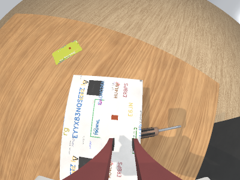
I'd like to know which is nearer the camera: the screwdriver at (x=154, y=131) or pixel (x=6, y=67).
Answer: Closer: the screwdriver at (x=154, y=131)
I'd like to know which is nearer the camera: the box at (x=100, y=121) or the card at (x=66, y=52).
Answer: Closer: the box
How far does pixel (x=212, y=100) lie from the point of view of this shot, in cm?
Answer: I'd say 27.7 cm.
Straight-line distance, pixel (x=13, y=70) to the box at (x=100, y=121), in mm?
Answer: I get 372 mm.
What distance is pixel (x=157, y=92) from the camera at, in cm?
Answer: Maybe 28.1 cm.
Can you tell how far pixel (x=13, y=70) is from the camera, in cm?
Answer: The depth is 30.3 cm.
